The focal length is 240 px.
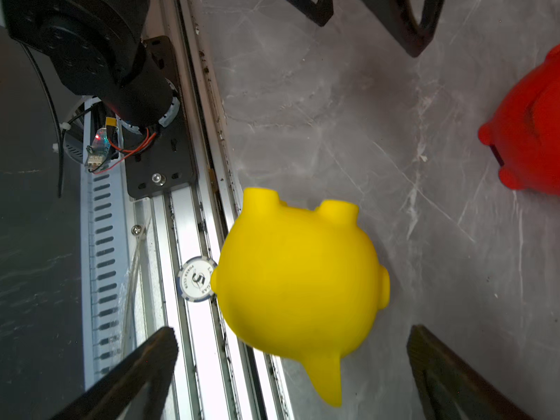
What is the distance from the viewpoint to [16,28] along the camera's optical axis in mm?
150

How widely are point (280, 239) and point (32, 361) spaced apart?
259mm

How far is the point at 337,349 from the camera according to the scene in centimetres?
13.2

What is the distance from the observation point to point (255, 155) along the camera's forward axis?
0.855ft

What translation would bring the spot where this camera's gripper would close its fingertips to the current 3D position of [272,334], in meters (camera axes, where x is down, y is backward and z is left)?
(0.015, -0.035, 0.009)

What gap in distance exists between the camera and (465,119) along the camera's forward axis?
0.25 metres

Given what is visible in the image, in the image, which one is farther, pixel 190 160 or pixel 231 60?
pixel 231 60

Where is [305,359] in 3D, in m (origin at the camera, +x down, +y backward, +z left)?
(0.079, -0.134, -0.015)

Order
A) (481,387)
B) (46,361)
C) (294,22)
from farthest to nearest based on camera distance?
(294,22) → (46,361) → (481,387)

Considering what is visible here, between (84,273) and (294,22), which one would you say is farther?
(294,22)

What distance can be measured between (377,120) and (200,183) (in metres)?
0.21

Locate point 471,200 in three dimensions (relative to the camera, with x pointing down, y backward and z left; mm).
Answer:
(-9, -229, -195)

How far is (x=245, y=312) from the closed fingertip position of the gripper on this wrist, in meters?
0.05

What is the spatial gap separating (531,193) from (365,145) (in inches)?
6.78

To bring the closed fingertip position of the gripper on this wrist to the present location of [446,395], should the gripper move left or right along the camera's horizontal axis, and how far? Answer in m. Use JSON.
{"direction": "right", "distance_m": 0.047}

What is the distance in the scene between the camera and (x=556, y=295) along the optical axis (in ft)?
0.66

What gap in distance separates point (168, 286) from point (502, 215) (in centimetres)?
33.4

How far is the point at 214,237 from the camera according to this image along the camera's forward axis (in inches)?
9.55

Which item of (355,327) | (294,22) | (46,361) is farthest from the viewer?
(294,22)

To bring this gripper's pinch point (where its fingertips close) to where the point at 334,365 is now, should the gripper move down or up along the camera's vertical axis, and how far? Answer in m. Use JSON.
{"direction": "down", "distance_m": 0.033}

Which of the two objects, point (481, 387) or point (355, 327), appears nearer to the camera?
point (481, 387)

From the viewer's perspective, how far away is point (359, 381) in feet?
0.65

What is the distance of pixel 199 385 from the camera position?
209mm

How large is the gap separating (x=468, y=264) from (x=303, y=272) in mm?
186

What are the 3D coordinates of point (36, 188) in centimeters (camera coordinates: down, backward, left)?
(-2.2, -26.9, 26.2)

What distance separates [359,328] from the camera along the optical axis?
132mm

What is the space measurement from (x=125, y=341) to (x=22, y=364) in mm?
90
